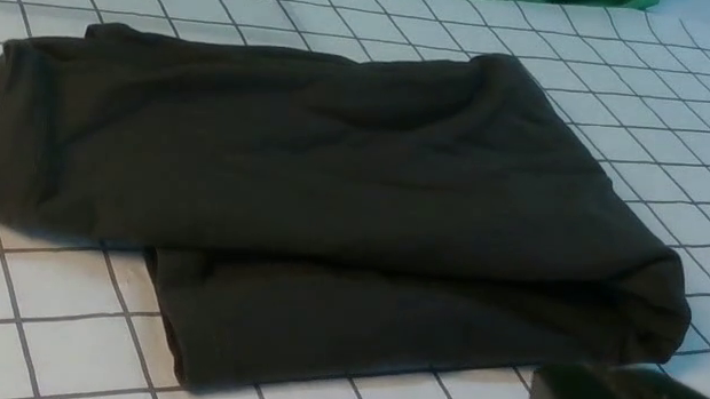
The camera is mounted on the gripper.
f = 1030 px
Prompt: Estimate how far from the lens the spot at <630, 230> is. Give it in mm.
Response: Approximately 555 millimeters

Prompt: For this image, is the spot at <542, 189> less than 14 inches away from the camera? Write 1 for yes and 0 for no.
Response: 0

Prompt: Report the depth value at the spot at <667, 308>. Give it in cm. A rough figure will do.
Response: Approximately 54 centimeters

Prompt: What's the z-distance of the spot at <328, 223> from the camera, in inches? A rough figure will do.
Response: Approximately 19 inches

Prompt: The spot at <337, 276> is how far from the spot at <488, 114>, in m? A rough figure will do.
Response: Approximately 0.18 meters

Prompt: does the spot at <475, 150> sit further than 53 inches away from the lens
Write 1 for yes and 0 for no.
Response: 0

